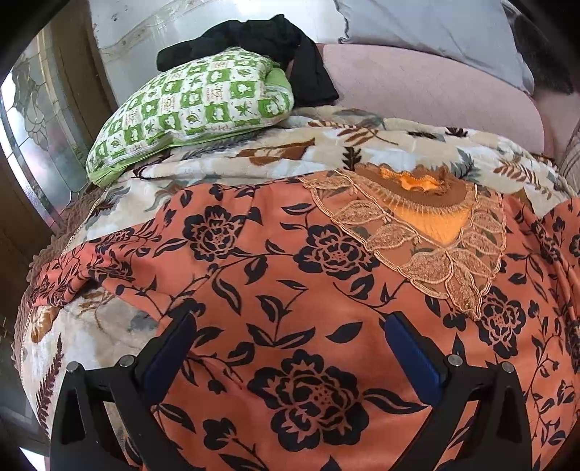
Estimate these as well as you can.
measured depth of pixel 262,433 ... 105 mm.
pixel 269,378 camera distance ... 125 mm.
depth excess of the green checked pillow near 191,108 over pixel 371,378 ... 190 mm.
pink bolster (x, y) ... 416,94
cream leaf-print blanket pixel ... 253,159
